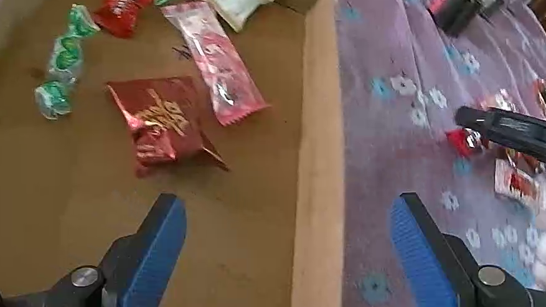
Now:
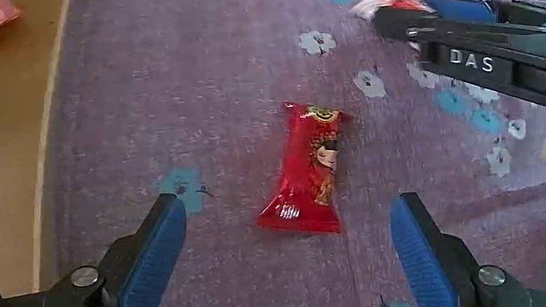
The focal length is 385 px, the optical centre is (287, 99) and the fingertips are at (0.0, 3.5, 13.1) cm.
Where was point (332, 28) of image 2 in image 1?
[458, 193]
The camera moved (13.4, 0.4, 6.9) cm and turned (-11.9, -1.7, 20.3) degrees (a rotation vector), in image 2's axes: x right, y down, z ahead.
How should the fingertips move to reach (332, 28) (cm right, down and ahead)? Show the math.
Match in image 1: (458, 193)
Lens distortion: too large to triangulate
Estimated depth ≈ 22.7 cm
Right of the camera = (x − centre x) × depth / focal length = (332 − 287) × 22.7 / 385 = 2.7 cm
Down from the camera = (y − centre y) × depth / focal length = (28 − 99) × 22.7 / 385 = -4.2 cm
Offset = (right, down, depth) − fingertips = (2.7, -4.2, 22.7) − (0.0, 3.5, 13.1) = (2.7, -7.7, 9.6) cm
Between the fingers? no
